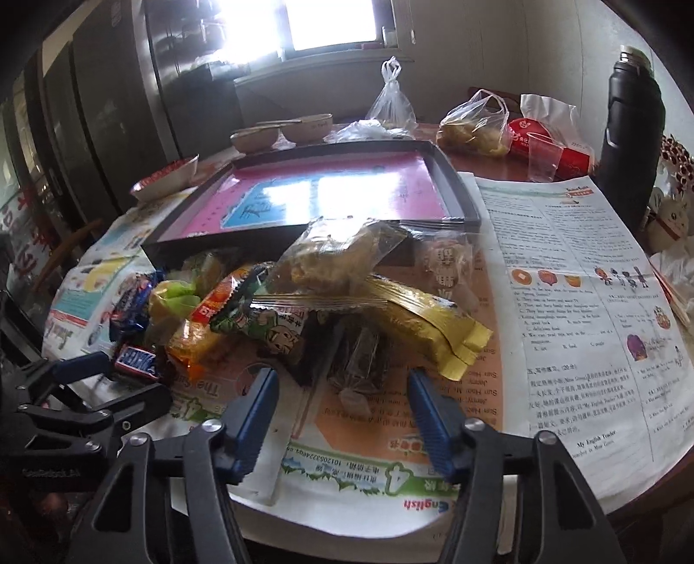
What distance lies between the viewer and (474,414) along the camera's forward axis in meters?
0.115

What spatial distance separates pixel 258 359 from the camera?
15.4 cm

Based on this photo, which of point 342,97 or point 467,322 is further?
point 342,97

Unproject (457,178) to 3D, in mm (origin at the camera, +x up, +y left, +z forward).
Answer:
(118, -106, 214)

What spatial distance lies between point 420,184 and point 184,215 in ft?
0.906

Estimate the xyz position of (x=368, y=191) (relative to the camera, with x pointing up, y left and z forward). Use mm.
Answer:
(118, -26, 264)

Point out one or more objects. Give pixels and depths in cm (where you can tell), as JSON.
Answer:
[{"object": "green pea packet", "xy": [255, 322], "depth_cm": 13.0}, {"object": "round table", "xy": [641, 511]}, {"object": "gold wrapper", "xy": [429, 330], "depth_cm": 11.1}, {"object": "bright window", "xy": [330, 21]}, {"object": "clear cup", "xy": [544, 156]}, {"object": "tall black flask", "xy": [633, 125]}]

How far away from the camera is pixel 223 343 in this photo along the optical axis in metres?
0.143

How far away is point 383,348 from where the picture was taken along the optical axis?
12.7 cm

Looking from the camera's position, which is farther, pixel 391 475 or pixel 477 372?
pixel 477 372

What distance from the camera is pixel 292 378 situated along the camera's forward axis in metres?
0.143

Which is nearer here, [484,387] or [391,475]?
[391,475]

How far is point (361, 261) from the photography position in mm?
127

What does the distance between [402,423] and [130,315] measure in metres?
0.206

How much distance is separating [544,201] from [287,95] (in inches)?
52.46

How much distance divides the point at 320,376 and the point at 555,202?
1.149ft

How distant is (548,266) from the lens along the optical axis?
0.586 ft

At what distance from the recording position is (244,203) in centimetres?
28.9
